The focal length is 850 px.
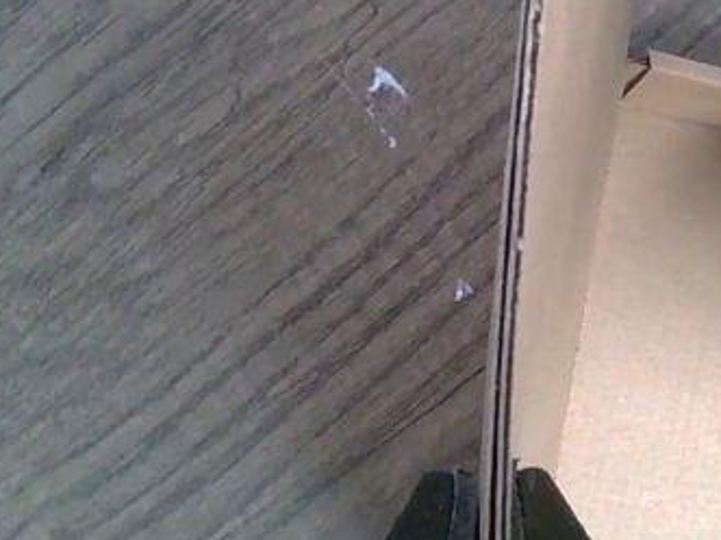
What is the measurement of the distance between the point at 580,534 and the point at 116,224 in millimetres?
193

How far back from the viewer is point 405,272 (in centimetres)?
24.6

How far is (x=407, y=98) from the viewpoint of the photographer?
9.52 inches

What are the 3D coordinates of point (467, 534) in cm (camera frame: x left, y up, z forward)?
(-1.0, -2.4, 8.0)

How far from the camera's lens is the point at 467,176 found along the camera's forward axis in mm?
244

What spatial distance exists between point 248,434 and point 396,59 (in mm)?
114

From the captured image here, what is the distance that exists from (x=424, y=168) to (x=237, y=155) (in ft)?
0.17

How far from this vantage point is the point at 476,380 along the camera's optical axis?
0.25m

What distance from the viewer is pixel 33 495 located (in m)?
0.25

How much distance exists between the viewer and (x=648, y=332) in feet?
0.80

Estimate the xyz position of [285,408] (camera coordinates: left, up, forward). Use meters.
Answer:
(0.020, -0.039, 0.249)

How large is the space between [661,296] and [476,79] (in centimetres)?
8.4

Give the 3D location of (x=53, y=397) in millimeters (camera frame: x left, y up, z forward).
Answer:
(83, -34, 248)

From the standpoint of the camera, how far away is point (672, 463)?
0.24 meters

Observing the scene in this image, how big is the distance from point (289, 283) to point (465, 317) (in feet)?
0.17

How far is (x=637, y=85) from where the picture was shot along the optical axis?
0.23 m

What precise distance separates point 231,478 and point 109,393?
0.134ft

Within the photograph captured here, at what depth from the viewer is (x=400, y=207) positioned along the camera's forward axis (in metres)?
0.24
